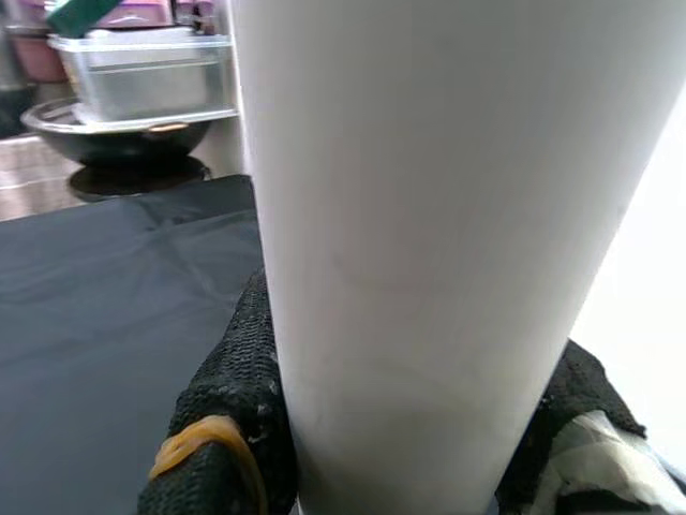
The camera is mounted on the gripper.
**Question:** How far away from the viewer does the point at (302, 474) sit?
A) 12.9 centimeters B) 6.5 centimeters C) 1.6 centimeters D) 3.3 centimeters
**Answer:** B)

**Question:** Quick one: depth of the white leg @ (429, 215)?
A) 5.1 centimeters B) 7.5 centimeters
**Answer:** A)

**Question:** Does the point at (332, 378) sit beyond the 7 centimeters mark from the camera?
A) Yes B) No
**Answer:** B)

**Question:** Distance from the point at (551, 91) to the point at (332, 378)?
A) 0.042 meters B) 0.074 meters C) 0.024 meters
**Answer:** A)

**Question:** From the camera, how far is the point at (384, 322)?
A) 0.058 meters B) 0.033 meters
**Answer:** A)

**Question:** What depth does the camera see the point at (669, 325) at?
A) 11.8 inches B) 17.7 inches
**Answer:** A)

